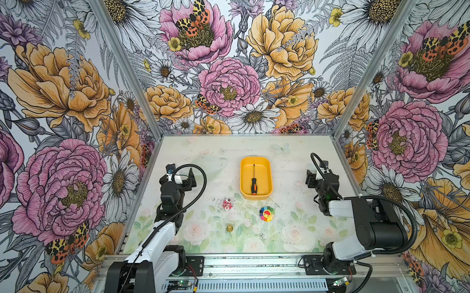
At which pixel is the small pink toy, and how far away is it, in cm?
(227, 205), 87.9 cm
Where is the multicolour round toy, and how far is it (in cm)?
(266, 213), 88.1 cm
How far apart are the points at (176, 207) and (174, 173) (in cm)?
12.6
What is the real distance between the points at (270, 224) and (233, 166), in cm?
38.7
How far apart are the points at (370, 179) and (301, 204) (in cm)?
38.7
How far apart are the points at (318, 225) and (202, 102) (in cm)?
89.0
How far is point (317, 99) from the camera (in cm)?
108.2
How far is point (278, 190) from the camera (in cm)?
98.7
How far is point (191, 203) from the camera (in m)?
0.62
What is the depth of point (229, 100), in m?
1.08
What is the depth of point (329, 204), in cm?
69.7
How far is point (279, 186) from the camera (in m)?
1.00
